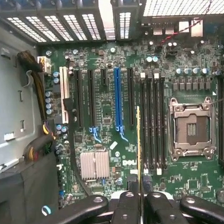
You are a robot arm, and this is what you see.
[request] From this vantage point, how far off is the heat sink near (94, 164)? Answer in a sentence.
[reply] The camera sees the heat sink near (94, 164) at a depth of 306 millimetres.
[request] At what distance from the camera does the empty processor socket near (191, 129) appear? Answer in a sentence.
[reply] Relative to the camera, the empty processor socket near (191, 129) sits at a depth of 301 millimetres.
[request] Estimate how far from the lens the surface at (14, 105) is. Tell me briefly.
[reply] The depth of the surface at (14, 105) is 240 millimetres.
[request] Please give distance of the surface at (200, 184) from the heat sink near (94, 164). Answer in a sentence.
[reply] The Euclidean distance from the surface at (200, 184) to the heat sink near (94, 164) measures 178 millimetres.
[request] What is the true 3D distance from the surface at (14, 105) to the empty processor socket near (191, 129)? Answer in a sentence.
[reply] The real-world distance between the surface at (14, 105) and the empty processor socket near (191, 129) is approximately 256 millimetres.
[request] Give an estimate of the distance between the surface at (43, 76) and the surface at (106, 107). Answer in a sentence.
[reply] The surface at (43, 76) and the surface at (106, 107) sit about 111 millimetres from each other.
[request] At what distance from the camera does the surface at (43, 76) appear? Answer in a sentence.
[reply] The z-distance from the camera to the surface at (43, 76) is 312 millimetres.
